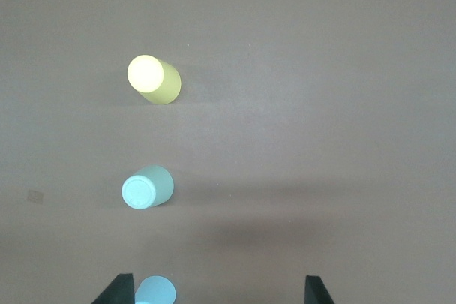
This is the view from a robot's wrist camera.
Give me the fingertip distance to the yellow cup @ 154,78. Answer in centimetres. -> It measures 37.2 centimetres.
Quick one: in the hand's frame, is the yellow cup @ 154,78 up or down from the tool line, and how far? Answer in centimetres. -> You'd move 17.7 centimetres up.
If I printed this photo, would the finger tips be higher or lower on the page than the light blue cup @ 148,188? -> The finger tips are lower in the photo.
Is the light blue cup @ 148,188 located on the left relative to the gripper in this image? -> Yes.
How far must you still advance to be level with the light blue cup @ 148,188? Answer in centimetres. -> 30.5 centimetres along the approach axis.
